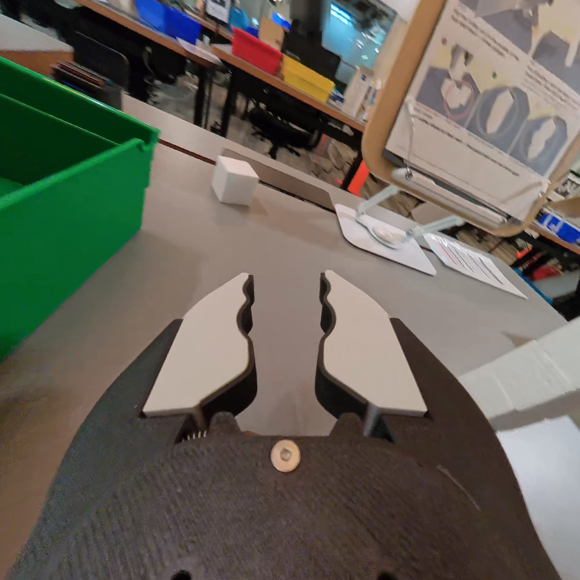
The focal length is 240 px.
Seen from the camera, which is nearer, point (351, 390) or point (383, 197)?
point (351, 390)

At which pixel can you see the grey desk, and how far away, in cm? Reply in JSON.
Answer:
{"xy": [194, 251], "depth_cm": 27.6}

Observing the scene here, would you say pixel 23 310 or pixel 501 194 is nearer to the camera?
pixel 23 310

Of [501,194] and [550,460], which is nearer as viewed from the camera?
[550,460]

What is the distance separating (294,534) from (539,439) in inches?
16.10

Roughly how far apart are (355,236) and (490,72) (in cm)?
27.8

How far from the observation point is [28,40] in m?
0.40

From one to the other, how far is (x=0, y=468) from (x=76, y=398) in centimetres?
3.8

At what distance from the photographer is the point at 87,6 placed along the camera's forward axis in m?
1.09

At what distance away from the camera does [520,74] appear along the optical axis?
0.34m

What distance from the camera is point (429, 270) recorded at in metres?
0.51

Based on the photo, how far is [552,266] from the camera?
3.09 m

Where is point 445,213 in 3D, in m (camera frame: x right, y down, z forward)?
(1.578, -0.781, 2.471)

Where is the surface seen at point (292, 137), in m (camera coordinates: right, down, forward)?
(0.017, -1.170, 1.868)

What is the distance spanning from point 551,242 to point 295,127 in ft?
8.39

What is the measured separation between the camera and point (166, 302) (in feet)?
0.71

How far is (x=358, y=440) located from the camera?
52 mm

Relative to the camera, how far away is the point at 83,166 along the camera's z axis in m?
0.14
